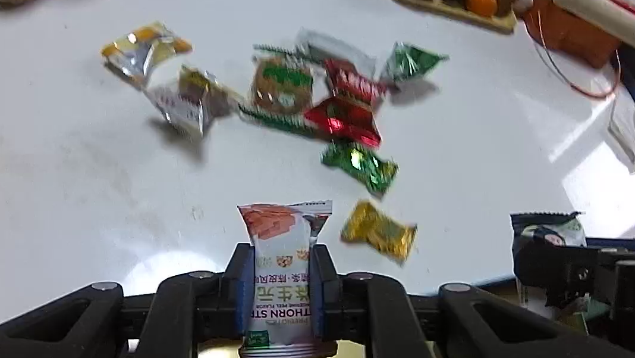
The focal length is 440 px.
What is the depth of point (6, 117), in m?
0.33
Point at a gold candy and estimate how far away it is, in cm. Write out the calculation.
Pixel: (377, 231)
Opposite edges: (349, 217), (411, 248)
Size in the image = √((411 - 349)² + (248 - 217)²) = 69 px
Actual size ≈ 5.3 cm
Depth = focal length · actual size / size in the image = 440 · 5.3 / 69 = 33.8 cm
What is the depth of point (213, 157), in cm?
34.5
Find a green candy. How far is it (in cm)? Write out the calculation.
Pixel: (360, 167)
Opposite edges: (329, 144), (391, 184)
Size in the image = √((391 - 329)² + (184 - 144)²) = 74 px
Actual size ≈ 6.0 cm
Depth = focal length · actual size / size in the image = 440 · 6.0 / 74 = 35.7 cm
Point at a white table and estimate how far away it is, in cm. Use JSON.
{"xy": [13, 144], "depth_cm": 31.8}
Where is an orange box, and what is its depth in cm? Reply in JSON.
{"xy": [572, 31], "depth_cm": 49.5}
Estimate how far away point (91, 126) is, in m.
0.34
